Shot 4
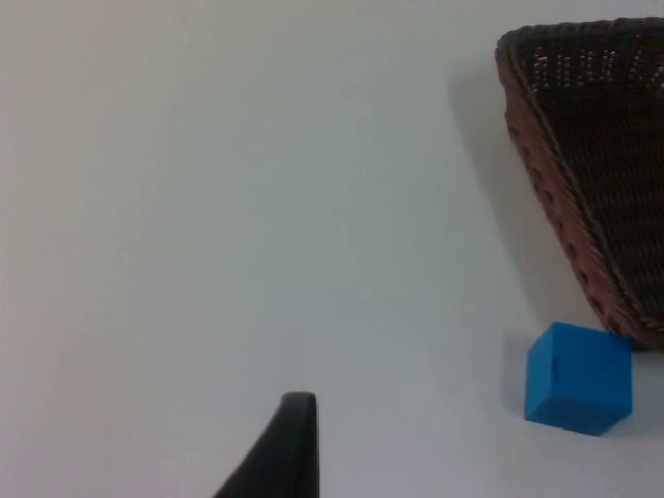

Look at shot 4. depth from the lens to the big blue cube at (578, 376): 379 mm
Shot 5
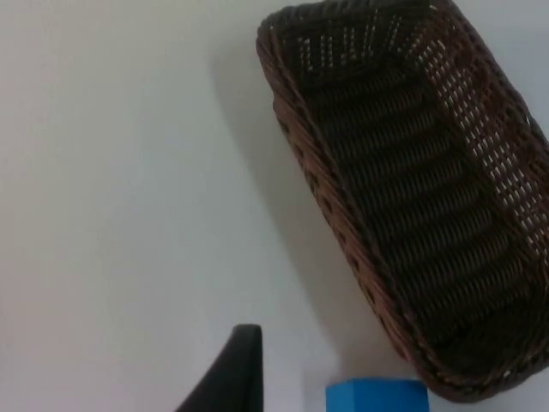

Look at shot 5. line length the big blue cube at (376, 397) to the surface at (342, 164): 185 mm
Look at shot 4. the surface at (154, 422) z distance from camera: 399 mm
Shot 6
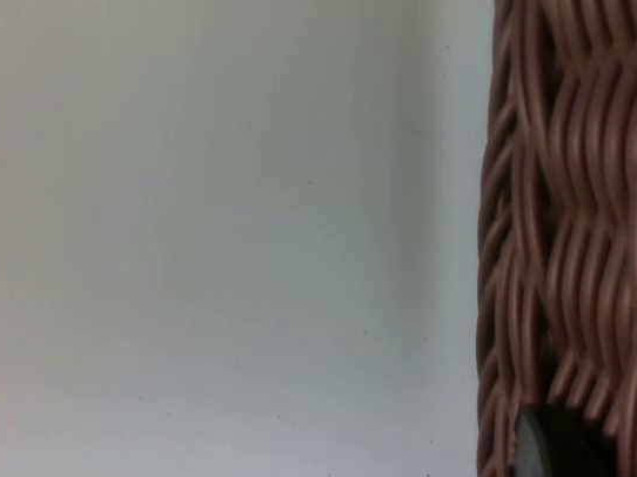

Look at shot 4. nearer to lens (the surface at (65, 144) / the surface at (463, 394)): the surface at (463, 394)
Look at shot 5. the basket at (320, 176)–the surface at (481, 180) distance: 162 mm
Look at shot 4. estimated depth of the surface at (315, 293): 457 mm
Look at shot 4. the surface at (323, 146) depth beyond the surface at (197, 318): 93 mm
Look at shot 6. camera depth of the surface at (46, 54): 266 mm
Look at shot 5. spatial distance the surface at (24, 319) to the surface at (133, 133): 154 mm
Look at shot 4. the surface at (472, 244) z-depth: 489 mm
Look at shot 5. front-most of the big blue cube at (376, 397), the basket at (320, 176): the big blue cube
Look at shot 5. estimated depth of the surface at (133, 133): 402 mm
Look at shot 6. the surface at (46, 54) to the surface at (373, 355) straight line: 191 mm
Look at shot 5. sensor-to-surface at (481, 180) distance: 449 mm
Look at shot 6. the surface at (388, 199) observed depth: 339 mm
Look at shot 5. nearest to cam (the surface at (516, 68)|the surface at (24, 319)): the surface at (24, 319)
